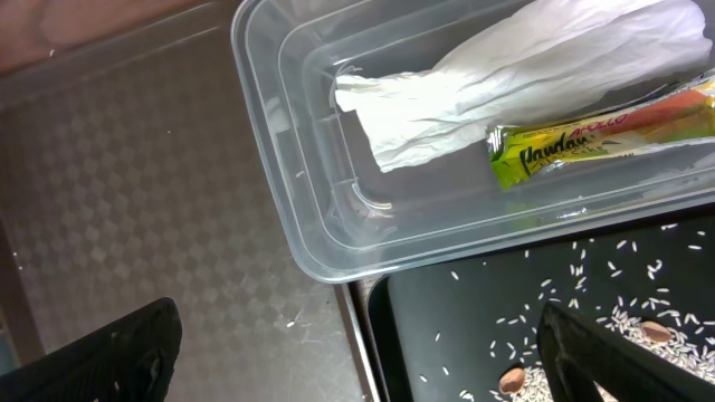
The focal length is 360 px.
What's the straight distance from the spot at x=140, y=170 over to the spot at x=216, y=290? (Unit: centimetres) No need to be exact. Return JSON.
Answer:
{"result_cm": 11}
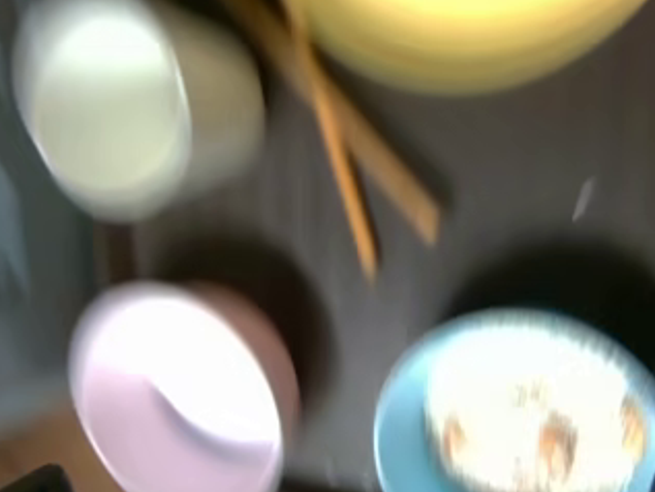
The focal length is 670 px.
What's the straight distance from the spot at x=143, y=23 over to the spot at x=7, y=406? (Unit: centimetres) No need to be exact. Return JSON.
Answer:
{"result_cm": 20}
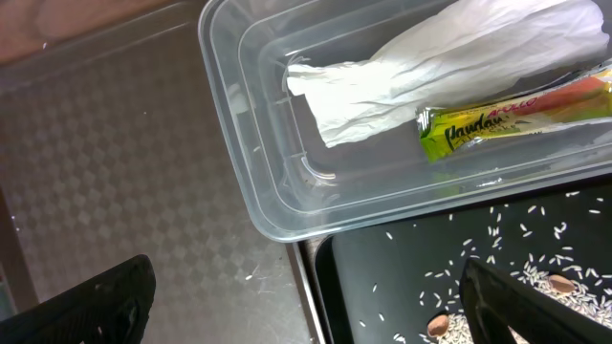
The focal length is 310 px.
What's the straight distance from the spot at x=228, y=184 over to the spot at x=194, y=50? (Unit: centimetres) No need to be exact. Return JSON.
Answer:
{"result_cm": 12}
